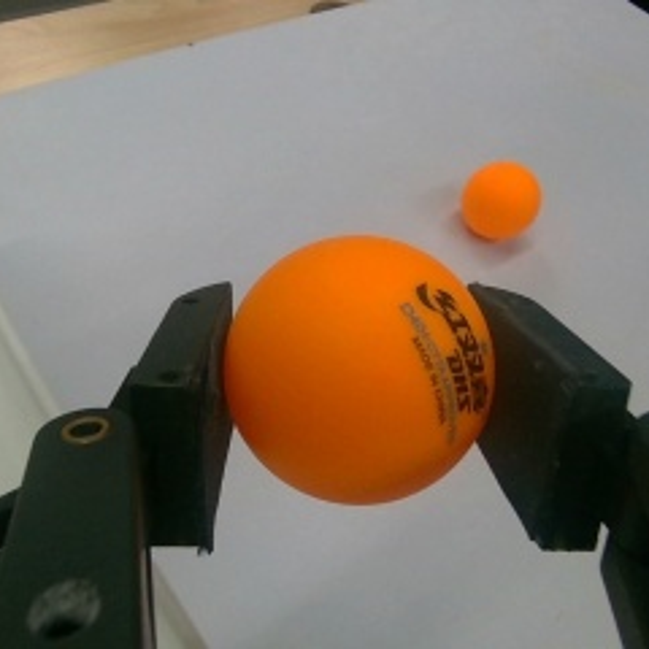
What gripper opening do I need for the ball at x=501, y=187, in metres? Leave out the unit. 0.037
